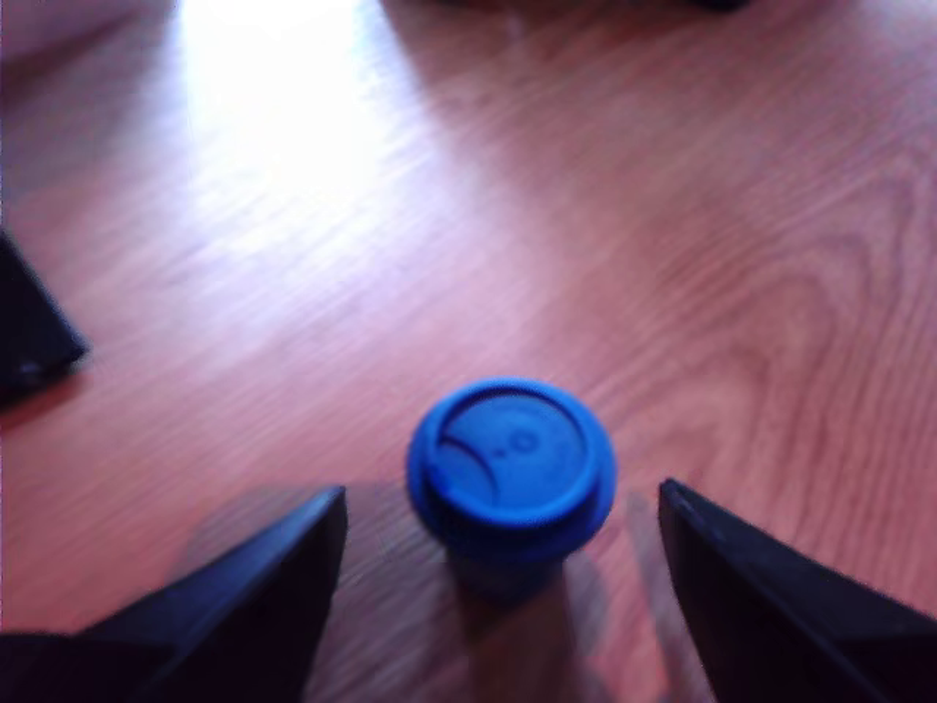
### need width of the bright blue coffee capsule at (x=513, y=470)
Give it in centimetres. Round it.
~3cm

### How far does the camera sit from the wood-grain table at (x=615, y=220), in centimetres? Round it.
~21cm

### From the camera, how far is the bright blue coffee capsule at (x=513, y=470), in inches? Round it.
~4in

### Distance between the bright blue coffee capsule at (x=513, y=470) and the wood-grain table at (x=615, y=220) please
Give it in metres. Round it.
~0.13m

